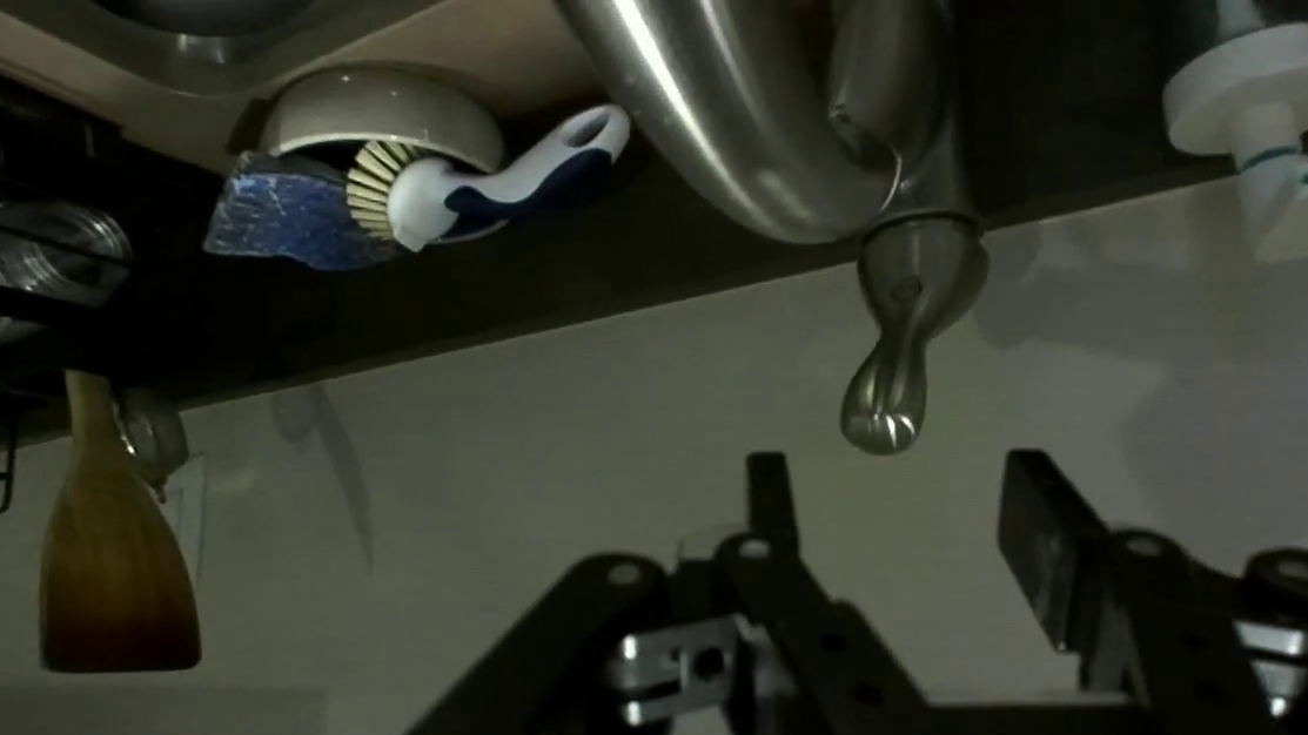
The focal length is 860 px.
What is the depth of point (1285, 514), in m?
0.369
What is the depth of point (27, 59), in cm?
41.6
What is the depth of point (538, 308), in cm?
53.2
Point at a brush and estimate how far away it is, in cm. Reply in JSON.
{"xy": [421, 203], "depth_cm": 46.2}
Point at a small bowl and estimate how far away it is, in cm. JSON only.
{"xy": [353, 103], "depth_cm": 42.5}
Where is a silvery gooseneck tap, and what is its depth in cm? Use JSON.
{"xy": [823, 168], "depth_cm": 19.3}
